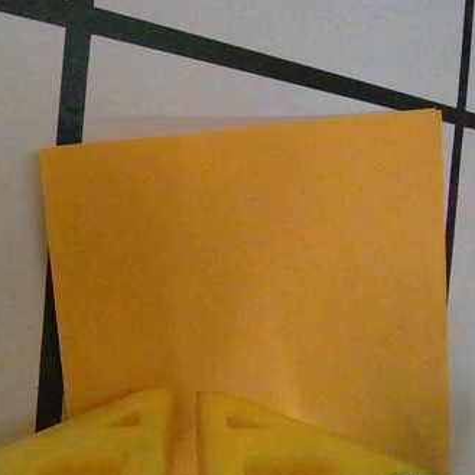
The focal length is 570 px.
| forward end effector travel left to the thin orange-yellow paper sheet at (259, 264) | 2.0 centimetres. |
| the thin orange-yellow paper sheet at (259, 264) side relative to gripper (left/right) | Right. |
